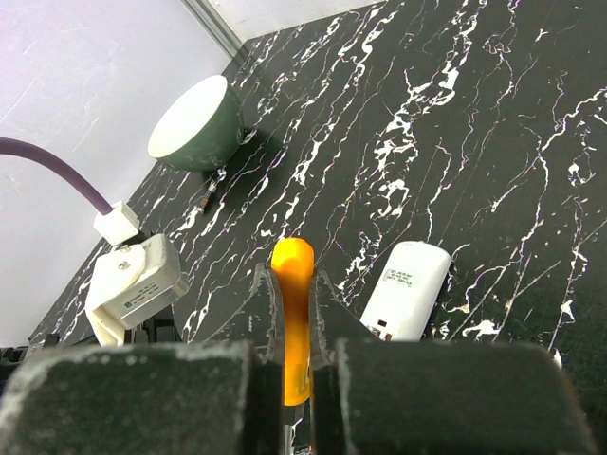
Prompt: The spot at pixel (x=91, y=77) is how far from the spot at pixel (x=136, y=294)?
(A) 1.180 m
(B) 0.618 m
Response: B

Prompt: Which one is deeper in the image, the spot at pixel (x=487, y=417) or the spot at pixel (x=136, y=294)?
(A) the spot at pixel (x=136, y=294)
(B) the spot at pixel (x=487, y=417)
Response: A

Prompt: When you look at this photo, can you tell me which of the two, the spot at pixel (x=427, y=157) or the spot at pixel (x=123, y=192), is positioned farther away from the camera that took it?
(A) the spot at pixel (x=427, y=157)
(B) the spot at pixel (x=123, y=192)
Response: B

